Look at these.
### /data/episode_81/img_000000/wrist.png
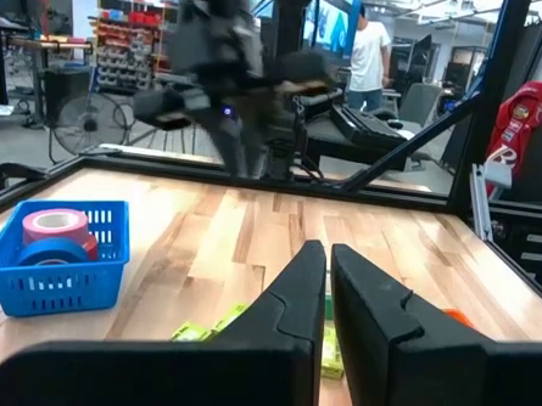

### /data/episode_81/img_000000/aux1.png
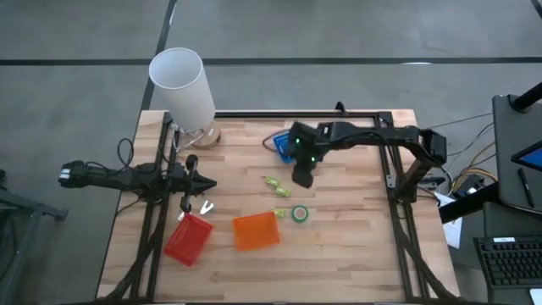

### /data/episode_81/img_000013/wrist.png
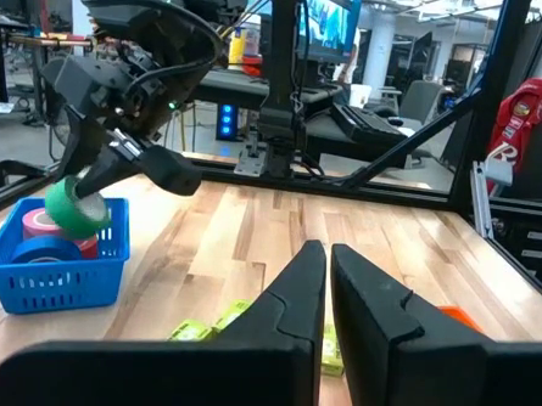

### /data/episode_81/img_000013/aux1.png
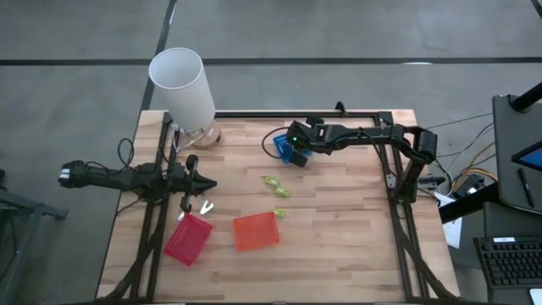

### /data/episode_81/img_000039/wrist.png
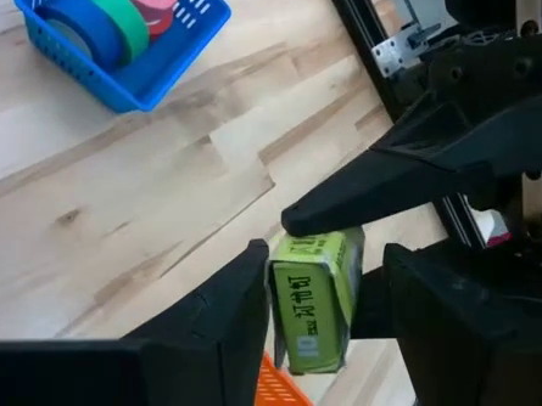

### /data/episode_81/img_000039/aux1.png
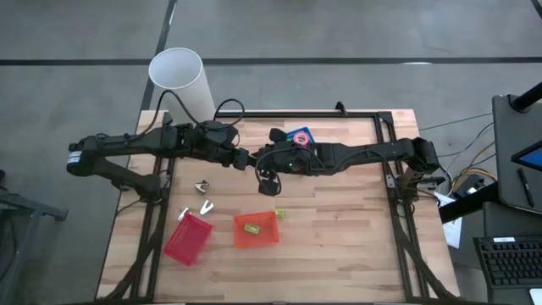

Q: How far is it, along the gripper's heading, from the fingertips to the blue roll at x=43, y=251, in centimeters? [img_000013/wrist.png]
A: 23.3 cm
